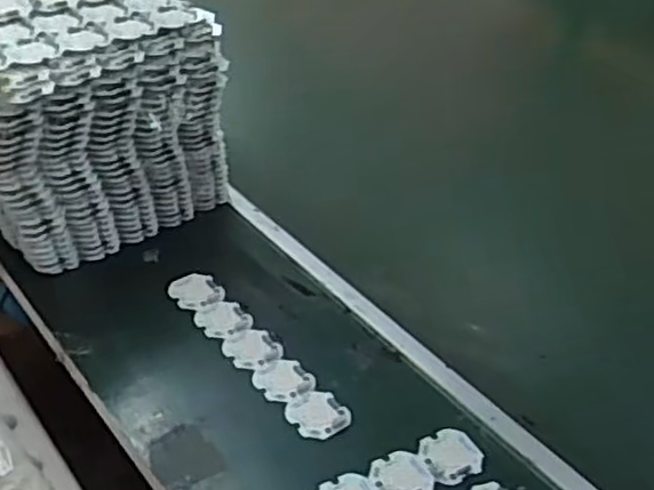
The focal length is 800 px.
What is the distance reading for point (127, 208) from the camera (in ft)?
2.678

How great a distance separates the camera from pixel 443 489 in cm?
62.6

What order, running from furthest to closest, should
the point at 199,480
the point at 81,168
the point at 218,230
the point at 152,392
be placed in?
the point at 218,230
the point at 81,168
the point at 152,392
the point at 199,480

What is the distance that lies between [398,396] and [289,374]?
0.098 meters

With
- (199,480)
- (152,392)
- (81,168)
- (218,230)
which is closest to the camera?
(199,480)

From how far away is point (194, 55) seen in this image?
0.773 metres

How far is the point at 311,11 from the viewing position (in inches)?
68.28

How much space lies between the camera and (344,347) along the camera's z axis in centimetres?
74.8

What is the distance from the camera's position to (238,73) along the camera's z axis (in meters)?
2.047

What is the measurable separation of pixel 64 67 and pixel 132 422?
0.308 m

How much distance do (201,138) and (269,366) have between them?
25.6 centimetres

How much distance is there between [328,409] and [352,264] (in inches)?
41.69

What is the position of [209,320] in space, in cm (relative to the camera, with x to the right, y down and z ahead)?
(-11.2, 7.2, 75.6)

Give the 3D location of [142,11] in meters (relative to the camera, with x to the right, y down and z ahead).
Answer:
(-0.179, -0.226, 0.774)

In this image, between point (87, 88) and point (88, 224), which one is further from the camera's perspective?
point (88, 224)

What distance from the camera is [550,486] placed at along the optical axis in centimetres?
63.2

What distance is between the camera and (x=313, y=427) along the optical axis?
66.2cm

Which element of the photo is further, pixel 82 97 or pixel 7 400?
pixel 7 400

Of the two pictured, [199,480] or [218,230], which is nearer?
[199,480]

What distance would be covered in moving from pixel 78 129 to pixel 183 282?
17.9 cm

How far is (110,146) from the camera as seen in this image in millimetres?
756

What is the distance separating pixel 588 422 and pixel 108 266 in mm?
534

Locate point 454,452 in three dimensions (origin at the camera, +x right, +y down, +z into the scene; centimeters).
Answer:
(10.4, 17.0, 65.1)
